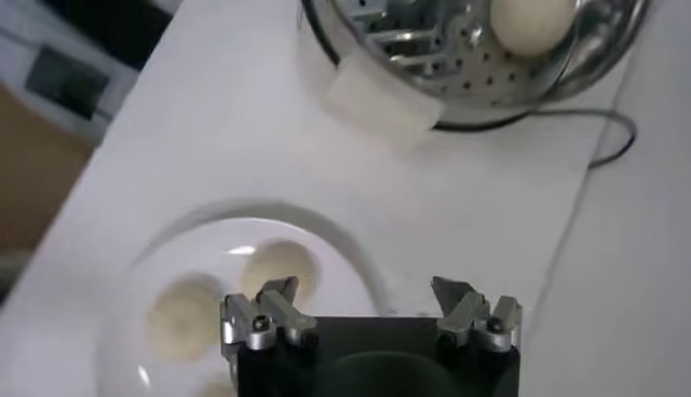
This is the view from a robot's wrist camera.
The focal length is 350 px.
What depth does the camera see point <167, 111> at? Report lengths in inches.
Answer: 16.1 in
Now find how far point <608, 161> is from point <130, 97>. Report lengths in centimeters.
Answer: 63.1 cm
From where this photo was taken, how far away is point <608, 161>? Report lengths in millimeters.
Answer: 496 mm
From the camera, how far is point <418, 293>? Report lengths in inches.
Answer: 17.3 in
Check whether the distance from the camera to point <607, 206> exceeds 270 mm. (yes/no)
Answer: yes
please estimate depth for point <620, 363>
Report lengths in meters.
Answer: 0.478 m
